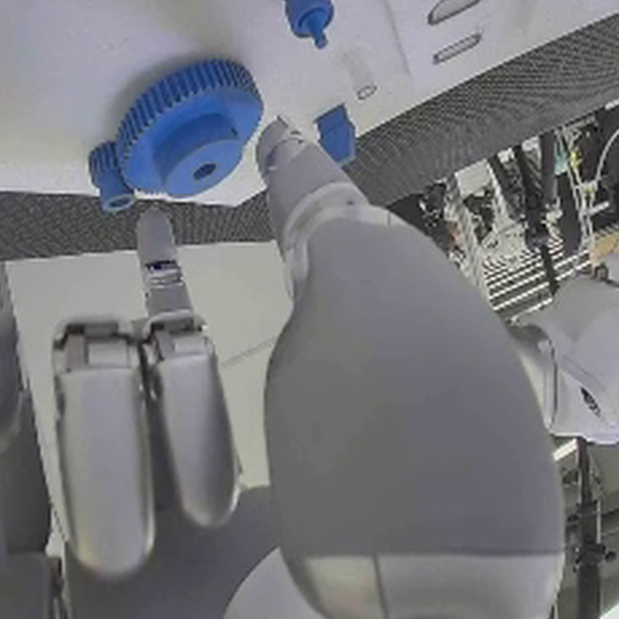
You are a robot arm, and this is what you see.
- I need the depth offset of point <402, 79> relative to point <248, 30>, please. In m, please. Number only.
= 0.079
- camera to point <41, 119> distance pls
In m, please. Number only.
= 0.099
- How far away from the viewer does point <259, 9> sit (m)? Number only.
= 0.103
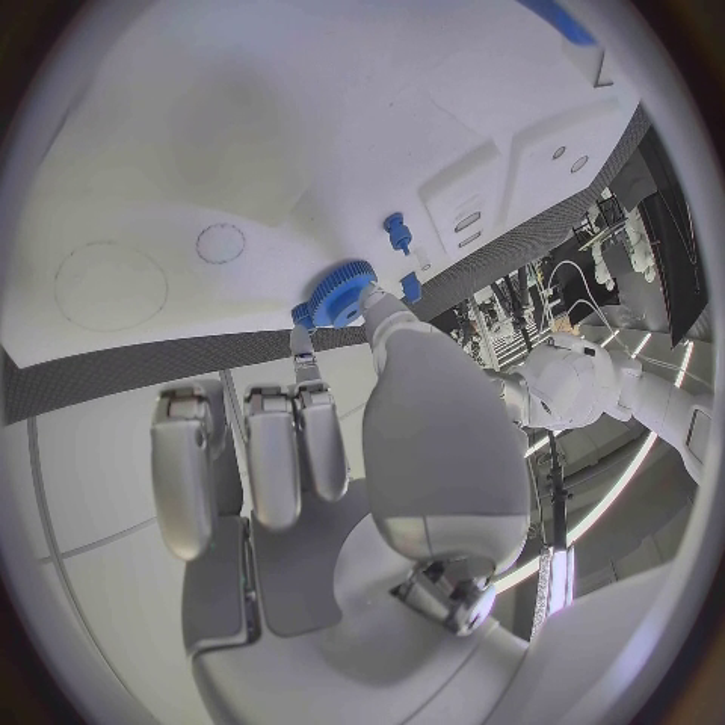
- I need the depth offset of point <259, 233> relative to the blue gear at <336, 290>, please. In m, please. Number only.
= -0.065
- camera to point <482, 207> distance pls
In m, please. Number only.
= 0.122
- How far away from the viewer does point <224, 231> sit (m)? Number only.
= 0.073
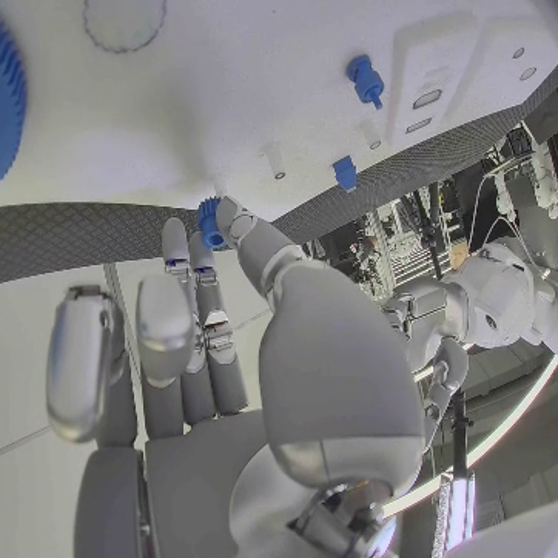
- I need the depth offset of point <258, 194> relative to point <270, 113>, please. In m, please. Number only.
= 0.094
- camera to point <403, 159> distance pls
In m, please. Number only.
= 0.254
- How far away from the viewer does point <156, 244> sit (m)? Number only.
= 0.198
